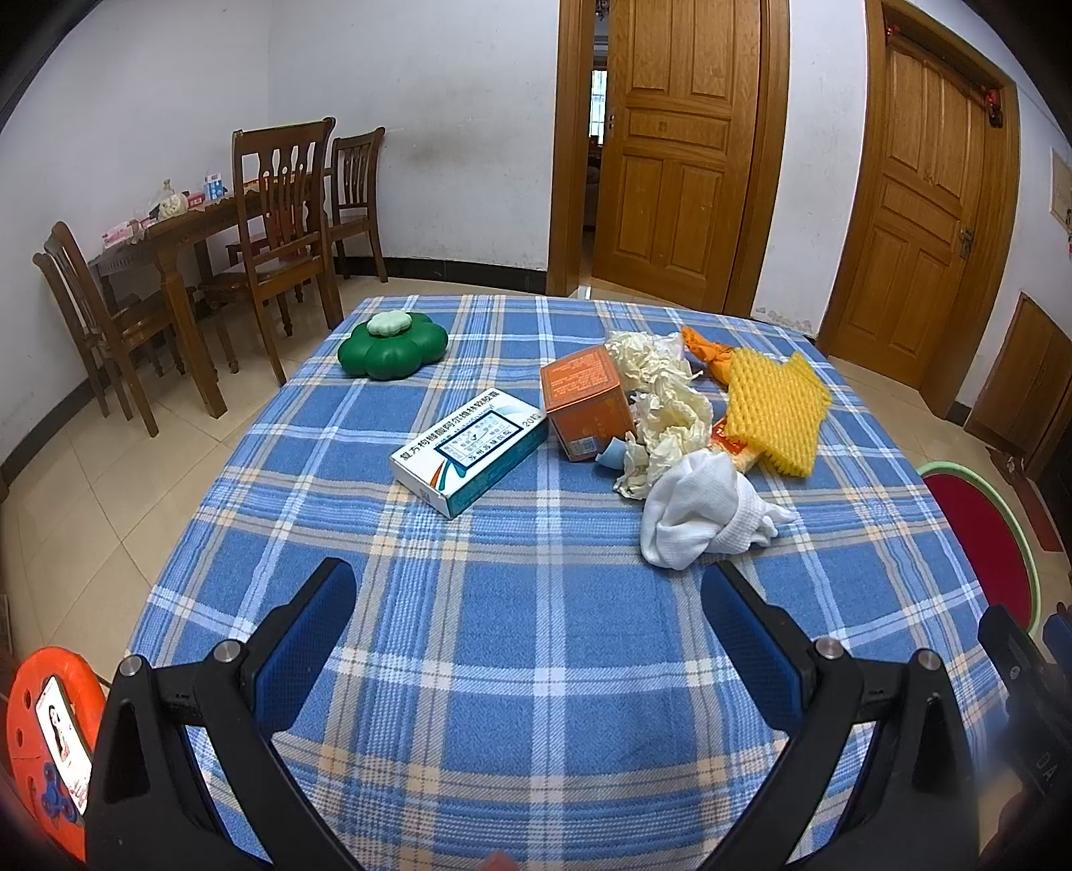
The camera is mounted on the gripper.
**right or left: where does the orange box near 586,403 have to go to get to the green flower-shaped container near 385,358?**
left

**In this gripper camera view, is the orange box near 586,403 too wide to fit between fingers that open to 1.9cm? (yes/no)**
yes

